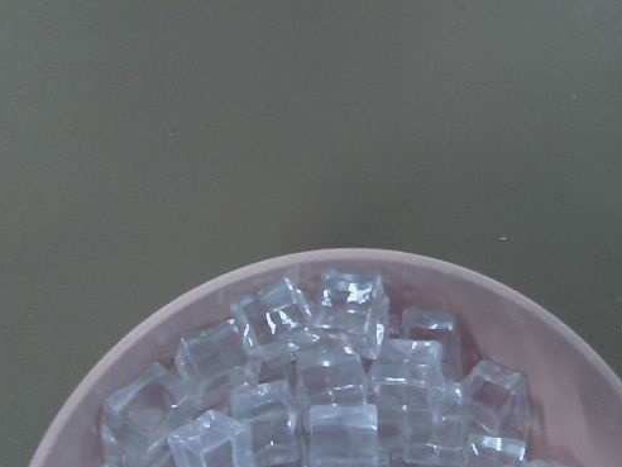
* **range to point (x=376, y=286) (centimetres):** 19.4
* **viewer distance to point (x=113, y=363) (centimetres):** 17.5
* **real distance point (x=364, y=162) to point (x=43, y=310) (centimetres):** 16.3
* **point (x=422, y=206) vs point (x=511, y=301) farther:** point (x=422, y=206)
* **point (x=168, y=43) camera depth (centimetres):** 28.7
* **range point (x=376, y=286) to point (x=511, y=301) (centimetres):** 4.3
